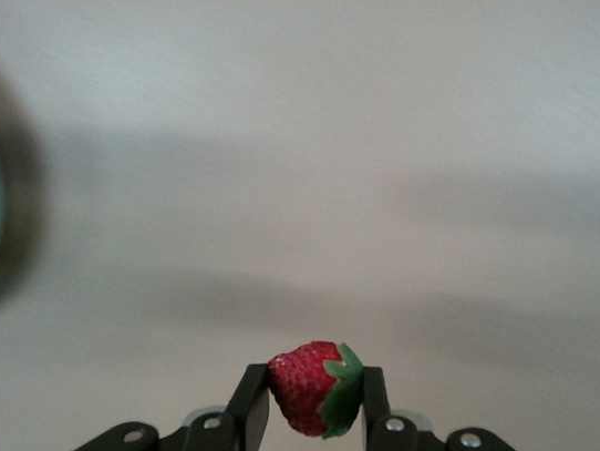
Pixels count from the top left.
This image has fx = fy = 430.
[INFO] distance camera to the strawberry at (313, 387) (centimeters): 14.1
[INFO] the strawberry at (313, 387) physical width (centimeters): 3.2
